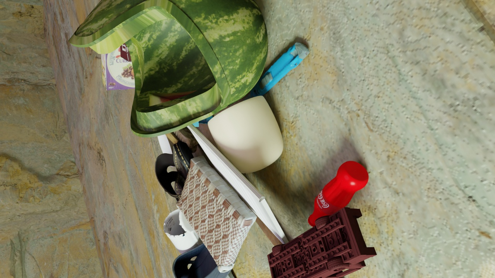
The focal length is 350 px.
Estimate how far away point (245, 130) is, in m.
0.50
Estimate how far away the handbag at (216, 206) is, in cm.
63.9
